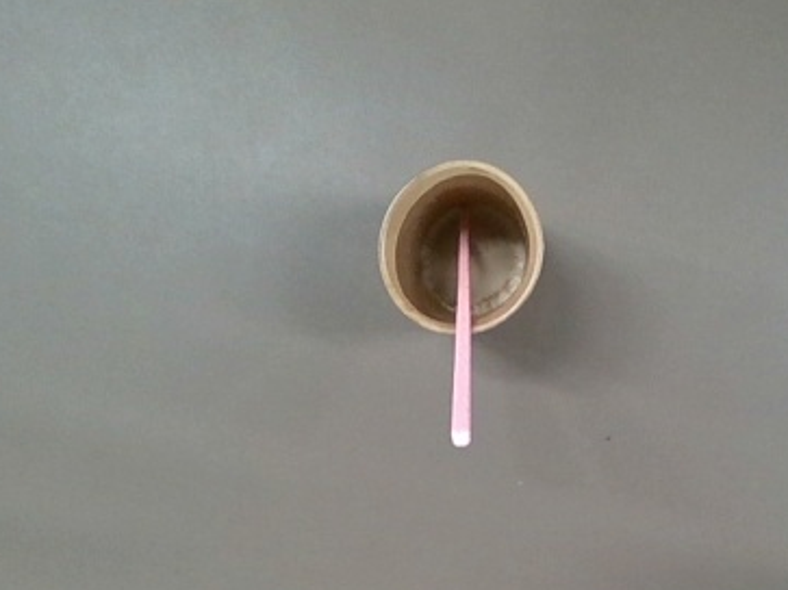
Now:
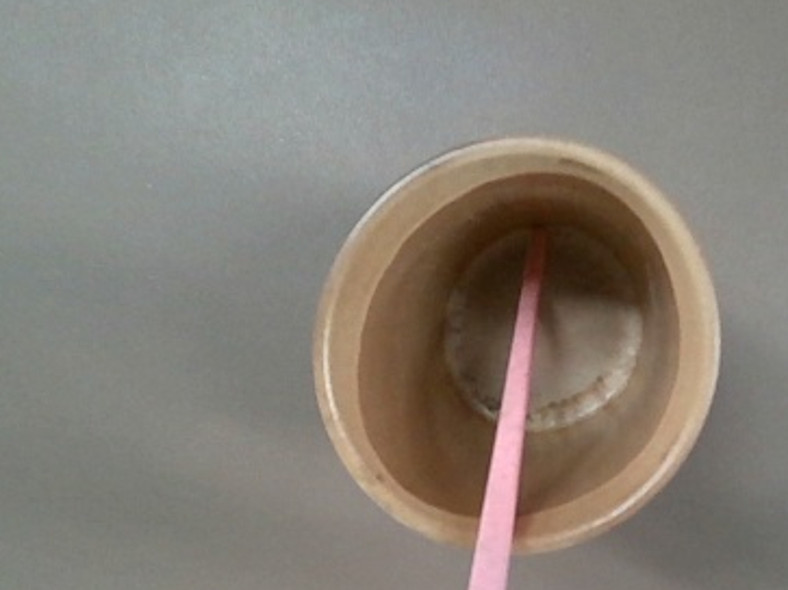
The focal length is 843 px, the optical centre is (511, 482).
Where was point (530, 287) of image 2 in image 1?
[464, 237]
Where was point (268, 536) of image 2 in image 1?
[334, 401]
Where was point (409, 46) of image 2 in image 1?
[382, 119]
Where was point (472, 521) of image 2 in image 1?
[452, 326]
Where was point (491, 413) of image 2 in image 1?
[452, 308]
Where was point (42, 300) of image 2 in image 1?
[190, 282]
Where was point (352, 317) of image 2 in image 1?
[391, 243]
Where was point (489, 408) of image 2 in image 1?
[451, 306]
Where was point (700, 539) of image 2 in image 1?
[575, 367]
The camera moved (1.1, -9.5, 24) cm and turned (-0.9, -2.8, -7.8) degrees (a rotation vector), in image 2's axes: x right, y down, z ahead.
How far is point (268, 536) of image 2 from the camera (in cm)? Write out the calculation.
In image 1: (334, 401)
Lens distortion: small
Without the rotation = (334, 401) rotated by (0.9, 2.8, 7.8) degrees = (390, 368)
Disparity in y = 368 - 536 = -168 px
Pixels from centre = 368 - 482 = -114 px
Depth = (focal length * move down - pixels from centre * move ahead) / disparity = (843 * (-9.5) - (-114) * 24) / (-168) = (-8008.5 - (-2736)) / (-168) = -5272.5 / (-168) = 31.4 cm
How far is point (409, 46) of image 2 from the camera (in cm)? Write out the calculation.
In image 1: (382, 119)
Lens distortion: small
Without the rotation = (382, 119) rotated by (0.9, 2.8, 7.8) degrees = (474, 94)
Disparity in x = 474 - 409 = 65 px
Pixels from centre = 474 - 511 = -37 px
Depth = (focal length * move right - pixels from centre * move ahead) / disparity = (843 * 1.1 - (-37) * 24) / 65 = (927.3 - (-888)) / 65 = 1815.3 / 65 = 27.9 cm
